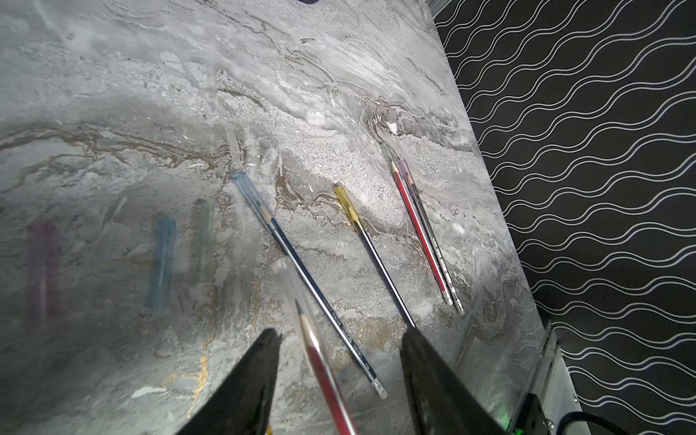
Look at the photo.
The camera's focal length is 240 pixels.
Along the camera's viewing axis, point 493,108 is 53.4cm out.
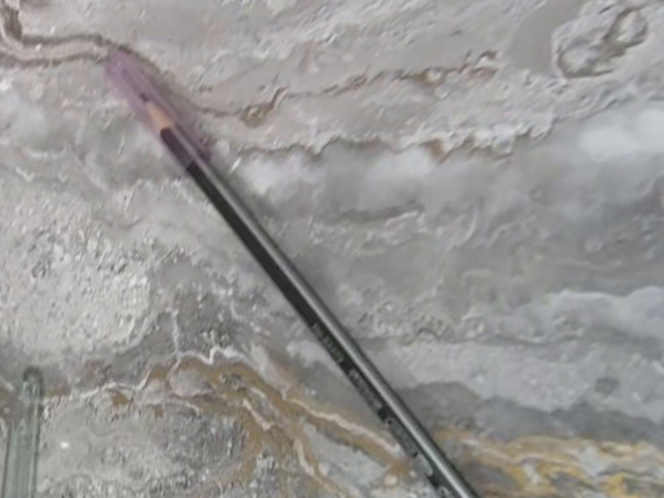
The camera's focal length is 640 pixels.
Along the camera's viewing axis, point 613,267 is 16.9cm out.
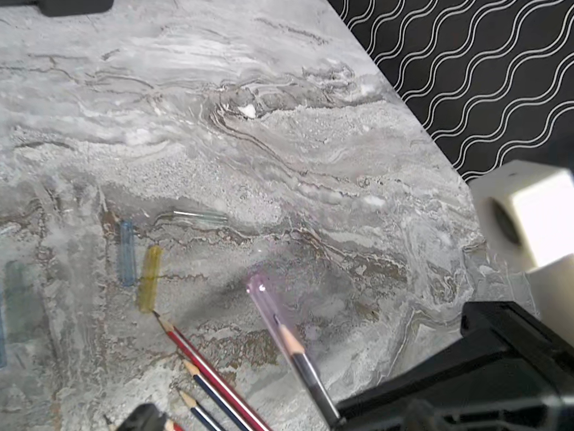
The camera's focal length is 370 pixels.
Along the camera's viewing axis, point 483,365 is 14.5cm out.
